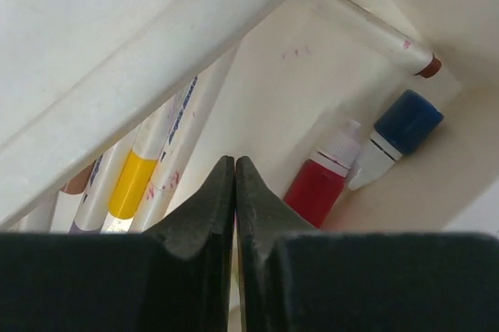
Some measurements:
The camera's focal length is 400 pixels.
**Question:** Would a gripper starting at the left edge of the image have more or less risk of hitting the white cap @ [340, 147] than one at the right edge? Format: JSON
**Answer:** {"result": "less"}

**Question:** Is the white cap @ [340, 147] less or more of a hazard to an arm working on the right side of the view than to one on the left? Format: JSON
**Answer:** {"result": "more"}

